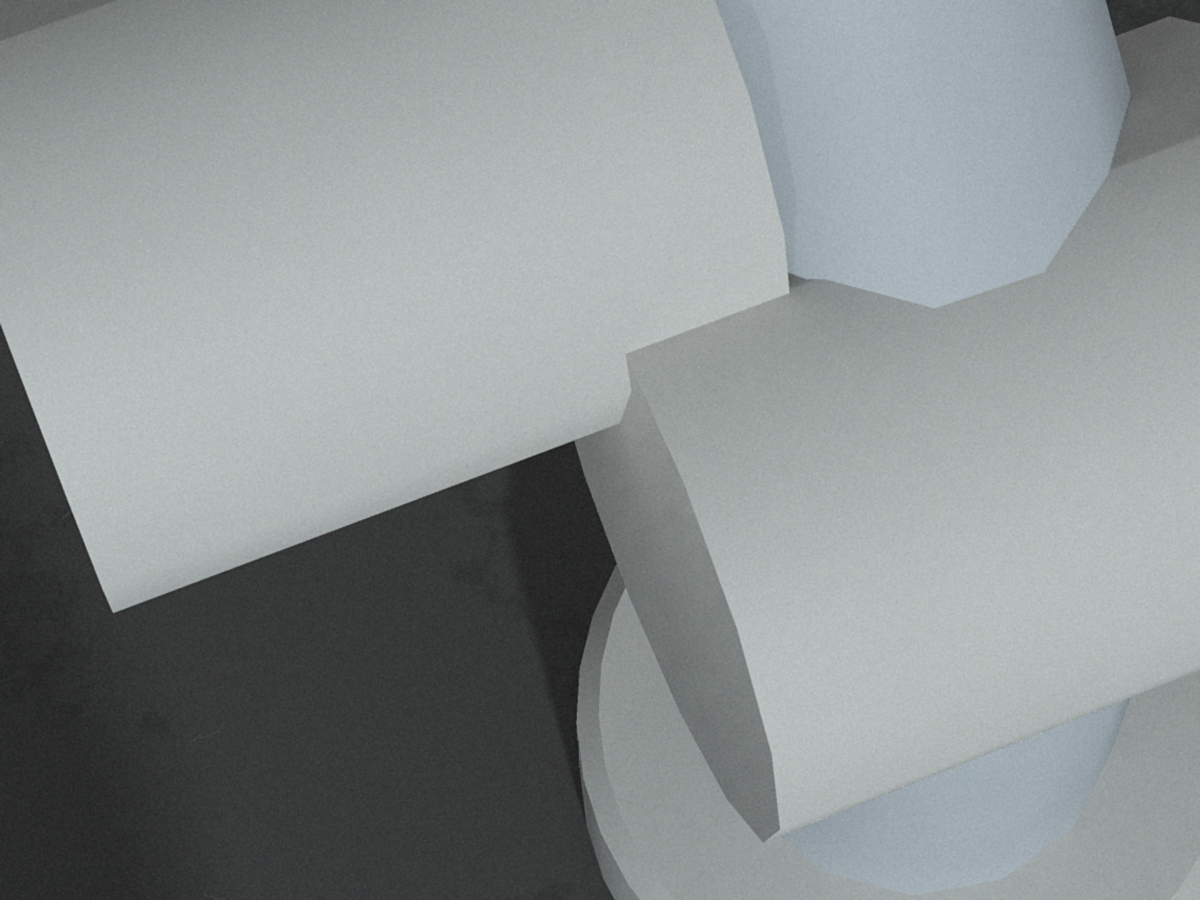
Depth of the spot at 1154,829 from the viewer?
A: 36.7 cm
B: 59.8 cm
B: 59.8 cm
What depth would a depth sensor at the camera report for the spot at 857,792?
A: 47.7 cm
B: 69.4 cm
A: 47.7 cm
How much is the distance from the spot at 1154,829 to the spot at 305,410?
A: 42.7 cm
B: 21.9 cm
B: 21.9 cm
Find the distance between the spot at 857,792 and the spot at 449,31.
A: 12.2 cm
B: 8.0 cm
A: 12.2 cm
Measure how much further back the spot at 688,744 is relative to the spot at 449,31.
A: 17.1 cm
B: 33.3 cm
A: 17.1 cm
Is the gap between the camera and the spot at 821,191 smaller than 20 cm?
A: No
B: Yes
A: No
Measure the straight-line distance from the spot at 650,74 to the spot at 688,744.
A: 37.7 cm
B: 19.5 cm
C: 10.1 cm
B: 19.5 cm
